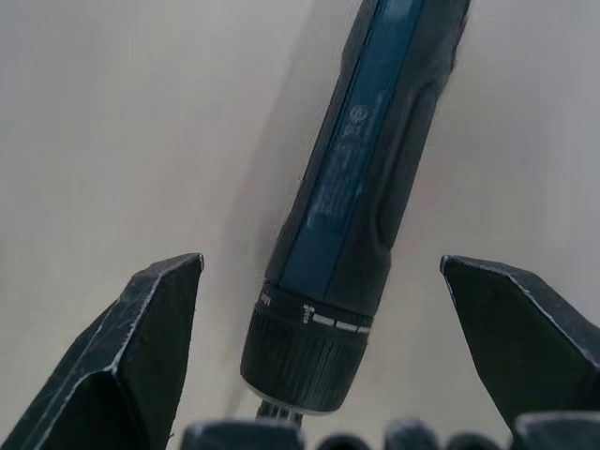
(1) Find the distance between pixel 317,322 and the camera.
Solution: Its depth is about 10.8 centimeters.
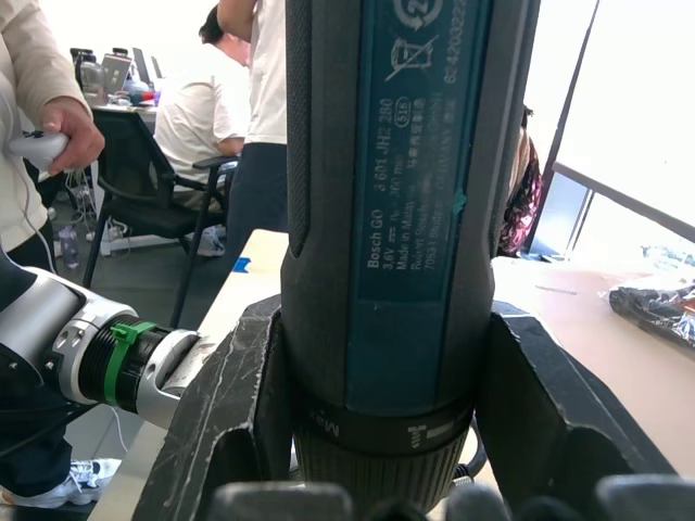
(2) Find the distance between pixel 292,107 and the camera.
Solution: Its depth is about 6.1 centimeters.
